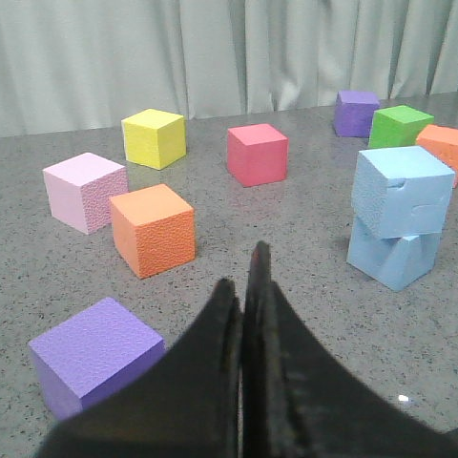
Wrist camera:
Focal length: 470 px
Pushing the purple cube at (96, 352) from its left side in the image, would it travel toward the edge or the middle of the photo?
The middle.

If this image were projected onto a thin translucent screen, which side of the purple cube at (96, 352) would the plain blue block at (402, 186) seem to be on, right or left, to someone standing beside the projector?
Right.

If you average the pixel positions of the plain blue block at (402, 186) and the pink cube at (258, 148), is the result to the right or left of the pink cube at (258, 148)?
Right.

